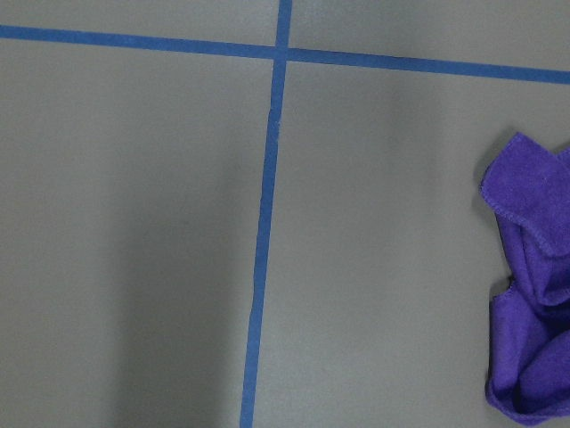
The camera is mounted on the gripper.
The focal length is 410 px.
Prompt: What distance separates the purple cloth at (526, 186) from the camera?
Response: 30.4 centimeters

